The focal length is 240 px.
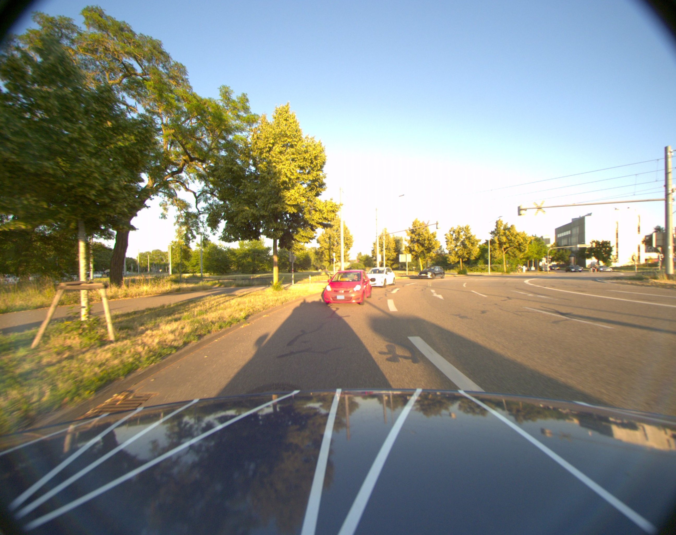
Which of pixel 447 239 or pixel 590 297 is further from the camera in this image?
pixel 447 239

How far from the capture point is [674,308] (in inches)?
307

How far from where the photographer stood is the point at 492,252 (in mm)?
44975

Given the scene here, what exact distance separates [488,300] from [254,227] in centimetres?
1267

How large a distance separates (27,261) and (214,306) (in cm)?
1658

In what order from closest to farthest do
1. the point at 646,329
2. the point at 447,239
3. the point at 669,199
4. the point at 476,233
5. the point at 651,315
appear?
the point at 646,329
the point at 651,315
the point at 669,199
the point at 476,233
the point at 447,239

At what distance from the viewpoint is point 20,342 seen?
5.46 metres

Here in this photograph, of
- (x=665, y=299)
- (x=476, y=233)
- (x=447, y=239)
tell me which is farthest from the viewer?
(x=447, y=239)

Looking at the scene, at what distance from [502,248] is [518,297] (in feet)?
141

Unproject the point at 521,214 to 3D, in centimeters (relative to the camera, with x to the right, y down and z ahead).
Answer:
(1546, -467, 2009)

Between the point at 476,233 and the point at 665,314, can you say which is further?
the point at 476,233

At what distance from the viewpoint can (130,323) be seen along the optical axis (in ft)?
24.1

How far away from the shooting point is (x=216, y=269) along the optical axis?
55603 mm

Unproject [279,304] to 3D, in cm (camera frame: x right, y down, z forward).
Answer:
(-260, 150, 1024)

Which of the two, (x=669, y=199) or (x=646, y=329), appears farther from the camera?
(x=669, y=199)

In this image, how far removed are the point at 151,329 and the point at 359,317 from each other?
6.02 metres

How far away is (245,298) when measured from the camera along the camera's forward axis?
41.9 ft

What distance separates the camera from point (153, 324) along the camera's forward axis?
7.18 meters

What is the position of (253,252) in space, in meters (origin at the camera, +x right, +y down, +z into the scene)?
(-20.70, -4.21, 57.48)

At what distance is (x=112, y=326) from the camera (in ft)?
22.8

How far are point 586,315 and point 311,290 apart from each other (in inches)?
528

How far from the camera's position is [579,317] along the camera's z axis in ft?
23.4

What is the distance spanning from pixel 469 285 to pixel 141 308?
20827 mm
